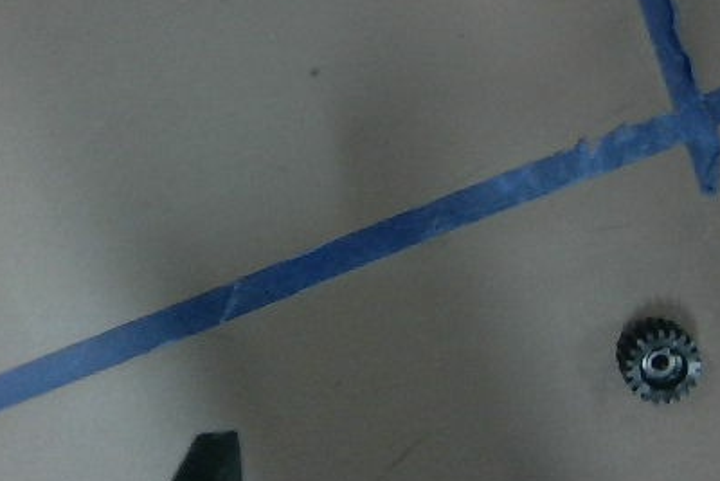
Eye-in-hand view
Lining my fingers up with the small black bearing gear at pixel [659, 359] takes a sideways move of five centimetres to the right.
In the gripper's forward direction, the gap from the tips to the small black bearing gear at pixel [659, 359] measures eight centimetres.
